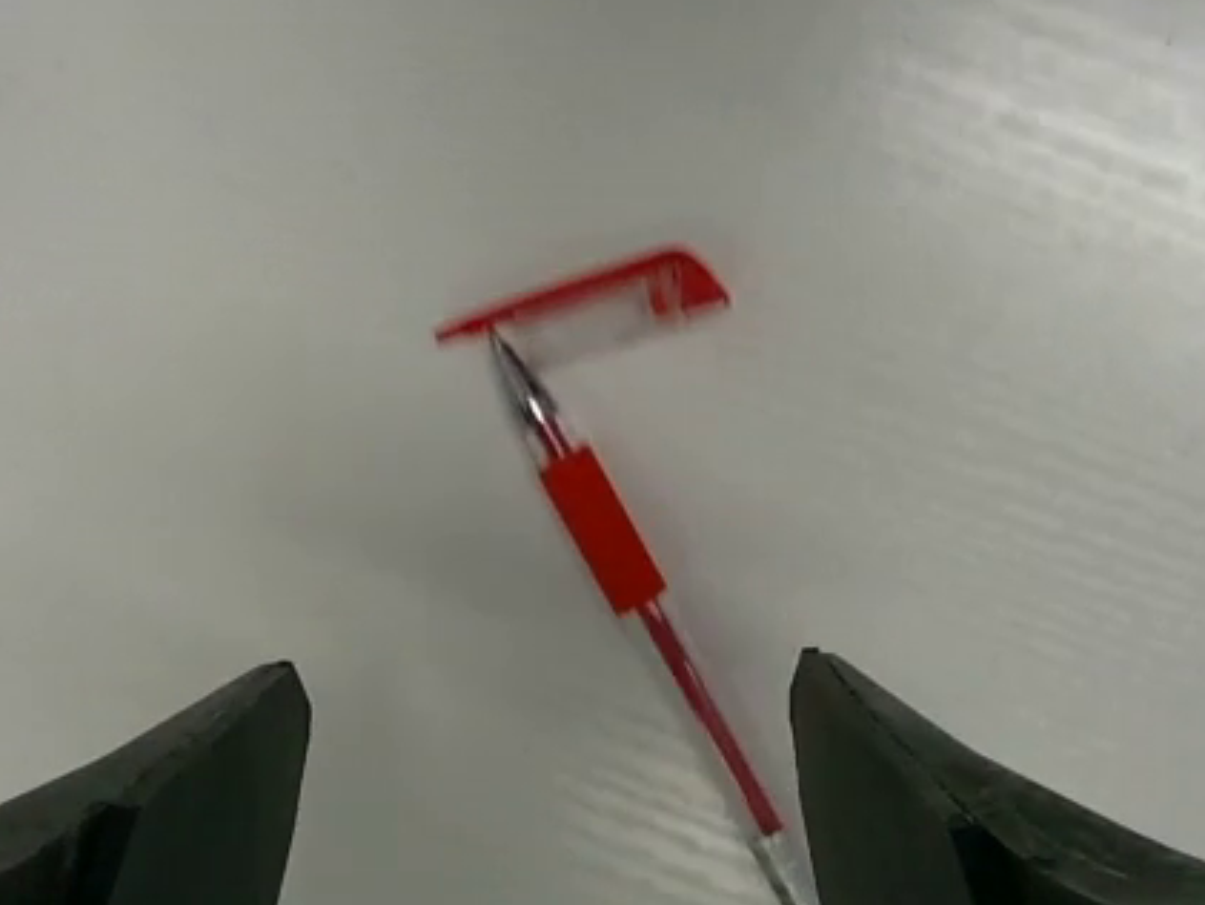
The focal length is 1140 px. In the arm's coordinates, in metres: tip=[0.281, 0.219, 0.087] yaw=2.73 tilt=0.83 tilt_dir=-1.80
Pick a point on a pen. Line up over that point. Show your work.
Pen: pixel (576, 485)
Spot straight below the gripper: (623, 618)
Error right in the image ≈ -0.008 m
Error up in the image ≈ 0.025 m
Image right, in the arm's axes = (cos(yaw), sin(yaw)) = (cos(2.73), sin(2.73)) = (-0.916, 0.400)
Image up, in the arm's axes = (-sin(yaw), cos(yaw)) = (-0.400, -0.916)
Move = error right · image right + error up · image up = -0.008 · (-0.916, 0.400) + 0.025 · (-0.400, -0.916) = (-0.003, -0.026) m
New position = tip + move = (0.281, 0.219) + (-0.003, -0.026) = (0.278, 0.193) m
Distance to move = √((-0.003)² + (-0.026)²) = 0.026 m
Lined up before the move (within 0.02 m)? 0.026 ≥ 0.02, so no
